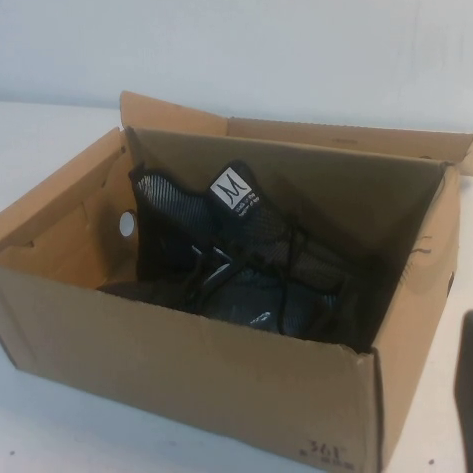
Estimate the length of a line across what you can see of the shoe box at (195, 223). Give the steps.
True span ~ 34.3 cm
Opposite edges: (50, 176), (443, 305)
Apparent span = sqrt((443 - 50)**2 + (305 - 176)**2) = 414 px
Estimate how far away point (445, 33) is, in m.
0.699
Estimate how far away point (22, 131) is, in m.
0.883
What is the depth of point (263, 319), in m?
0.453
